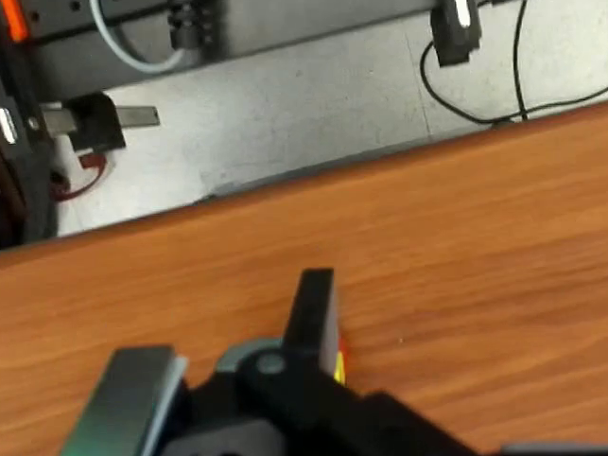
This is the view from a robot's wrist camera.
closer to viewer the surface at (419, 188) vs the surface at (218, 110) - The surface at (419, 188).
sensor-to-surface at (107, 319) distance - 44.9cm.
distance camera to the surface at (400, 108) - 116.2cm.
